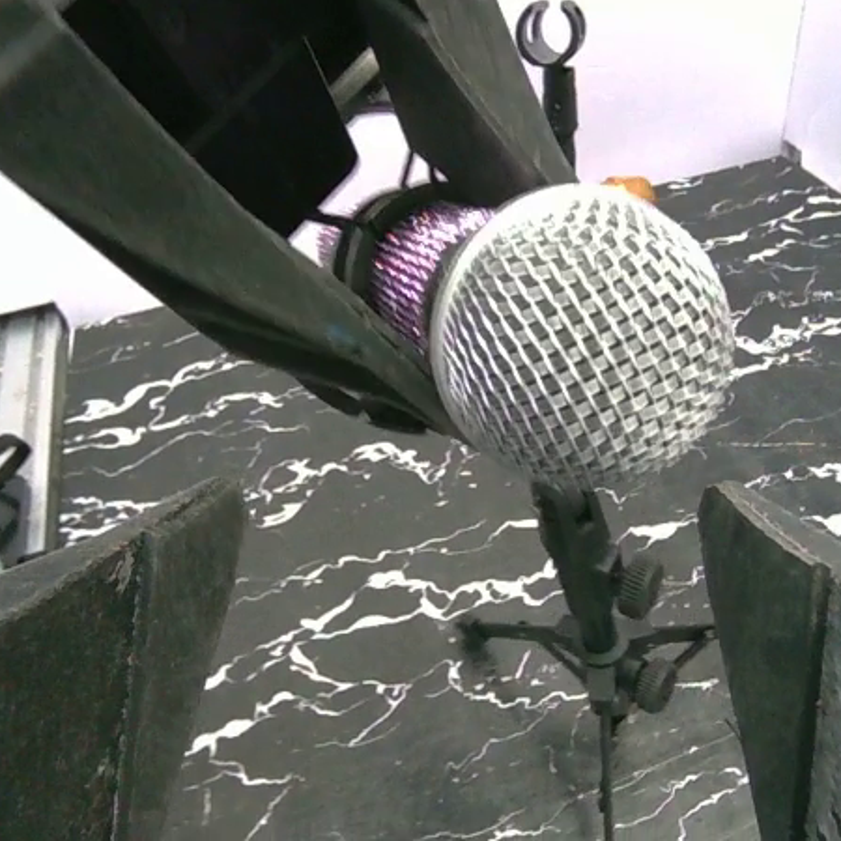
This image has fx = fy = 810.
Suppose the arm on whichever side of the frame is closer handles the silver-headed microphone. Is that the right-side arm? Yes.
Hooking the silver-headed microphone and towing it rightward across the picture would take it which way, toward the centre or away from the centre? Away from the centre.
